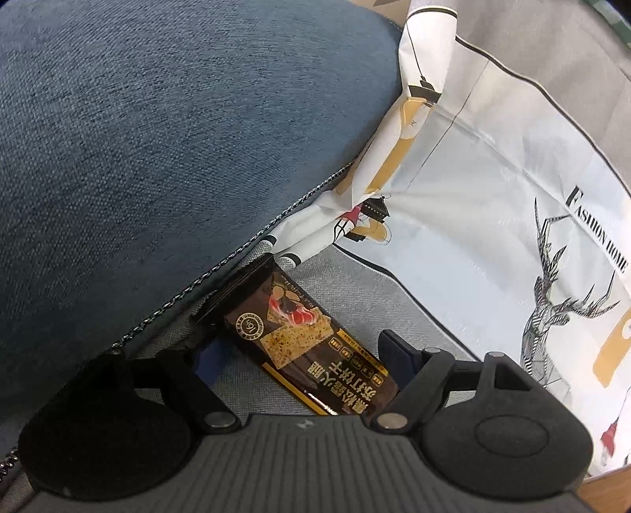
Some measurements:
Figure out the depth difference between the dark cracker packet at pixel (x=312, y=347) and the closer blue cushion at pixel (x=158, y=138)
(Unit: cm) Just the number.
=> 7.7
Range to the surface at (x=254, y=387)? (Unit: cm) Just the number.
=> 14.4
What's the as-the-crow-flies distance from the dark cracker packet at pixel (x=312, y=347) to the blue cushion at pixel (x=158, y=138)? (Unit: cm) Just the number.
=> 11.7
